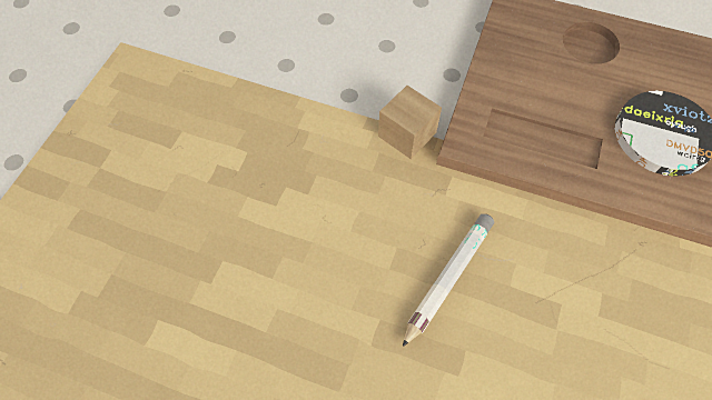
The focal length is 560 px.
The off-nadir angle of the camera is 28 deg.
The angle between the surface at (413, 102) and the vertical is 90 deg.
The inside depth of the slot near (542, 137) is 0.3 centimeters.
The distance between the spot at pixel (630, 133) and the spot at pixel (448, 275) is 13.6 centimeters.
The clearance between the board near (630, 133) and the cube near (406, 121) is 0.6 centimeters.
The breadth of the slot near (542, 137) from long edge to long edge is 2.2 centimeters.
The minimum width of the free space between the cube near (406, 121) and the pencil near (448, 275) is 5.3 centimeters.
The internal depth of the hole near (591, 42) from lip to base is 0.7 centimeters.
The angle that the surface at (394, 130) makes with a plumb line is 0 deg.
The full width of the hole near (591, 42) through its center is 3.6 centimeters.
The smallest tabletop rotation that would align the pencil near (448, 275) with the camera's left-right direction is 55 deg.
